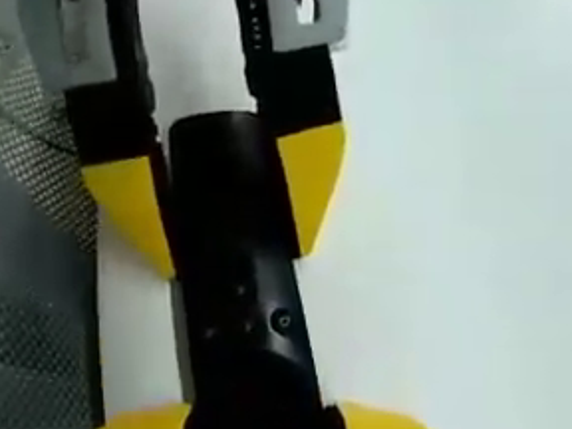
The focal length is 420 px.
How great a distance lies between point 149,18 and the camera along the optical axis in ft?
0.690

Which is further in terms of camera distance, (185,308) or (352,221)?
(352,221)

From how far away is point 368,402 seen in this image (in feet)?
0.420

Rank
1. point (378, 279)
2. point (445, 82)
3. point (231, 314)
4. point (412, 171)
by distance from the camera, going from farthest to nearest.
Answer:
point (445, 82), point (412, 171), point (378, 279), point (231, 314)

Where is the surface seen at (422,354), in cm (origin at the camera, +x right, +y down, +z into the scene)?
(4.8, 4.9, 13.6)

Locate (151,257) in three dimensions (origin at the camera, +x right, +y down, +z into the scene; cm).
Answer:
(-4.2, 1.3, 12.6)

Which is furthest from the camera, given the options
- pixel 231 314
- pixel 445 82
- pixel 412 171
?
pixel 445 82

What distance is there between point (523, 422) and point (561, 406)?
2.0 centimetres

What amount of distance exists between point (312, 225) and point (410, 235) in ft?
0.149

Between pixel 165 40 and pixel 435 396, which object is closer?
pixel 435 396

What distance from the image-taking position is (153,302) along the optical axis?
14.0 centimetres

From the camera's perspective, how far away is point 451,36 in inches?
8.38

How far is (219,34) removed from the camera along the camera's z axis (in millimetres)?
203

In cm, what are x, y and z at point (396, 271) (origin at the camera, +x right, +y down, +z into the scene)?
(4.1, 2.1, 14.9)

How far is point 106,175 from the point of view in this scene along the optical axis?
4.31 inches

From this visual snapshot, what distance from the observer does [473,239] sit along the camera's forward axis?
0.156 metres

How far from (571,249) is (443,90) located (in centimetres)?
9.8

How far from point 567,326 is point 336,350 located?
99mm

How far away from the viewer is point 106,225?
15.0cm

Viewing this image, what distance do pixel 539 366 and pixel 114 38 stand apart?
180 mm

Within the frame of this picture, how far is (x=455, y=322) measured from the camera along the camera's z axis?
14.1 cm

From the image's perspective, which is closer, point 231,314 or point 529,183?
point 231,314

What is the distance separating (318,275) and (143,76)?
8.9cm
